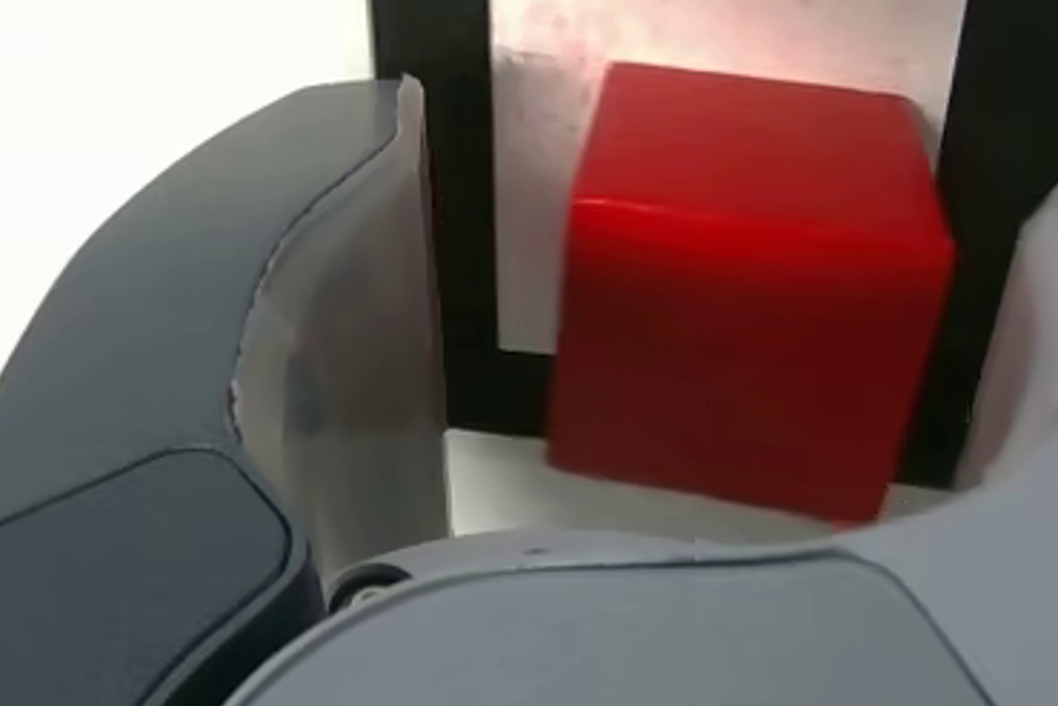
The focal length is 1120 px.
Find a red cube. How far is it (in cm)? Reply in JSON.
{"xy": [759, 252], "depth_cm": 12.0}
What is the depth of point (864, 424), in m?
0.126
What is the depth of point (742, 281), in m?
0.122
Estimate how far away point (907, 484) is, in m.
0.177
